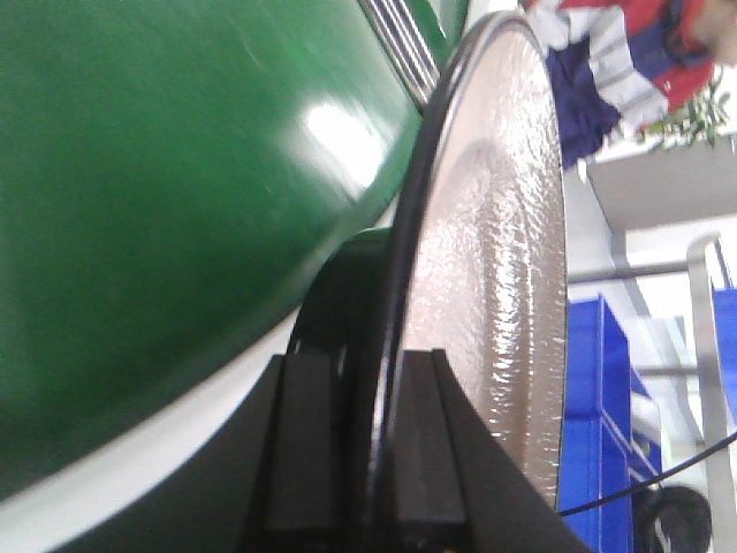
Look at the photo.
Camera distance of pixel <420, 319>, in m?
Approximately 0.177 meters.
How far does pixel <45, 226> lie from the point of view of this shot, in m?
Approximately 0.261 meters.
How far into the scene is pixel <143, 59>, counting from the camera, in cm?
Approximately 29.4 centimeters.
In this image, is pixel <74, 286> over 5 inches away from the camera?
Yes.
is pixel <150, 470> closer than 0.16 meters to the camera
No.
